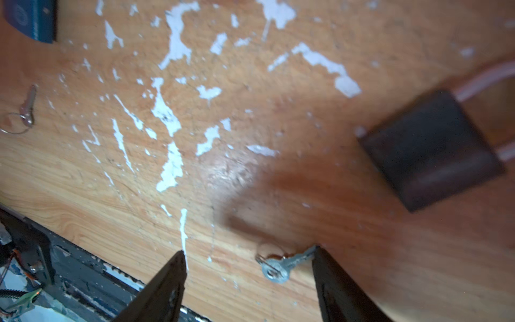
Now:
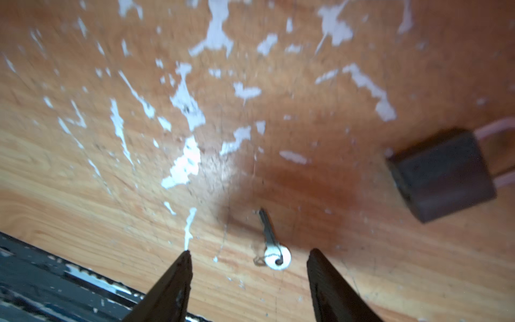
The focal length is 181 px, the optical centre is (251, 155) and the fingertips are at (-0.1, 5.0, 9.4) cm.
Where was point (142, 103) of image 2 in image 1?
[132, 118]
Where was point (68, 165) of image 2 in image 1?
[92, 178]
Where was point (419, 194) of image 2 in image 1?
[396, 176]
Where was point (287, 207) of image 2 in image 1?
[265, 203]
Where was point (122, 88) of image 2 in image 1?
[118, 108]
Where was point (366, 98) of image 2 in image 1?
[322, 76]
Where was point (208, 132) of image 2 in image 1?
[184, 135]
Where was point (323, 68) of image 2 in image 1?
[273, 54]
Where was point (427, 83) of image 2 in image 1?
[389, 45]
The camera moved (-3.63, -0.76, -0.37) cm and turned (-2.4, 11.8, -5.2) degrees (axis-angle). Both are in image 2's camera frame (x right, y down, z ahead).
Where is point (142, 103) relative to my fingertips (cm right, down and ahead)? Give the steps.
Match in image 1: (132, 118)
Lens distortion: small
Corrected for the turn = (132, 118) rotated by (2.4, -11.8, 5.2) degrees = (73, 88)
Disparity in x = 73 - 142 = -69 px
Pixels from centre = 73 - 251 = -178 px
Depth = (focal length · move right - pixels from centre · move ahead) / disparity = (181 · (-3.63) - (-178) · (-0.37)) / (-69) = (-657.03 - 65.86) / (-69) = -722.89 / (-69) = 10.5 cm
Right of the camera = (x - centre x) · depth / focal length = (142 - 251) · 10.5 / 181 = -6.3 cm
Down from the camera = (y - centre y) · depth / focal length = (103 - 155) · 10.5 / 181 = -3.0 cm
From the fingertips = (right, down, depth) - fingertips = (-6.3, -3.0, 10.5) - (-0.1, 5.0, 9.4) = (-6.2, -8.0, 1.1) cm
Between the fingers? no
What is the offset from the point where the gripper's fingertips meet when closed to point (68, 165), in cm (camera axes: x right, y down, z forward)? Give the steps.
Match in image 1: (92, 178)
Lens distortion: small
Corrected for the turn = (92, 178) rotated by (2.4, -11.8, 5.2) degrees = (9, 155)
Disparity in x = 9 - 68 = -59 px
Pixels from centre = 9 - 251 = -242 px
Depth = (focal length · move right - pixels from centre · move ahead) / disparity = (181 · (-3.63) - (-242) · (-0.37)) / (-59) = (-657.03 - 89.54) / (-59) = -746.57 / (-59) = 12.7 cm
Right of the camera = (x - centre x) · depth / focal length = (68 - 251) · 12.7 / 181 = -12.8 cm
Down from the camera = (y - centre y) · depth / focal length = (165 - 155) · 12.7 / 181 = 0.7 cm
From the fingertips = (right, down, depth) - fingertips = (-12.8, 0.7, 12.7) - (-0.1, 5.0, 9.4) = (-12.7, -4.3, 3.3) cm
Between the fingers? no
